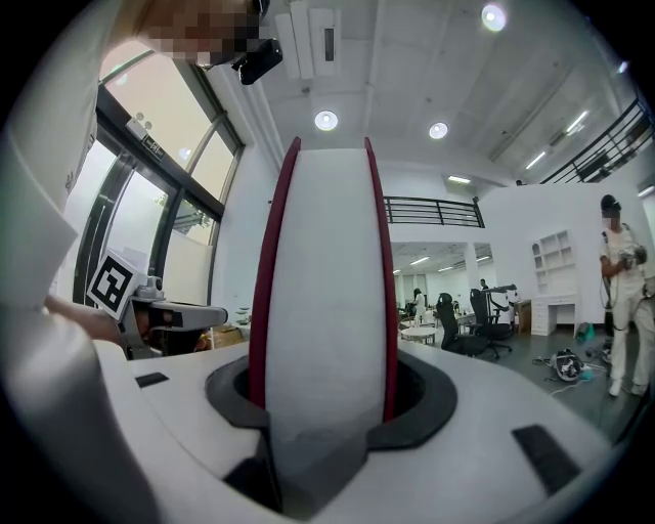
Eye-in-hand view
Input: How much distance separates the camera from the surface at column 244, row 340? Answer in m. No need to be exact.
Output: Close to 2.1 metres.
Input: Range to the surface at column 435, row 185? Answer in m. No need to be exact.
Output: Depth: 4.2 metres.
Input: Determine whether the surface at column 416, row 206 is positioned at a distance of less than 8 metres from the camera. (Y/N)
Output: Y
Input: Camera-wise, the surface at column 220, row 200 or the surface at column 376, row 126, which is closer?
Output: It looks like the surface at column 220, row 200 is nearer.
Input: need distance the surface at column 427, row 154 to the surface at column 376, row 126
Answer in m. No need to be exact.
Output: Looks like 2.0 metres.
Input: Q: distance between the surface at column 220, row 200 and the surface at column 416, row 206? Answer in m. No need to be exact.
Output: My estimate is 4.7 metres.
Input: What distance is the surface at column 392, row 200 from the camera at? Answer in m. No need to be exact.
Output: 3.9 metres from the camera.
